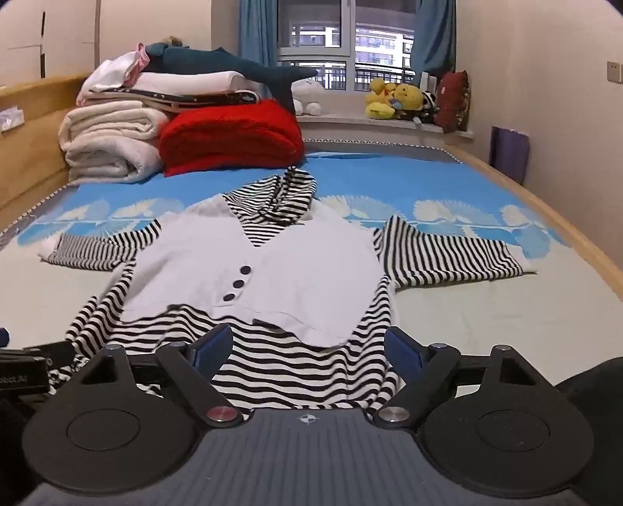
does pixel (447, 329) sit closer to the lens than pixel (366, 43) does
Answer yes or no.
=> Yes
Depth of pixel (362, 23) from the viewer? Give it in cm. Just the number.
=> 175.2
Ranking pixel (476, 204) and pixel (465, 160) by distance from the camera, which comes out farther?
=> pixel (465, 160)
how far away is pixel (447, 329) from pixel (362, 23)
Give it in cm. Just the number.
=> 245.7
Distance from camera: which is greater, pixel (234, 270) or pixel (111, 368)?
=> pixel (234, 270)
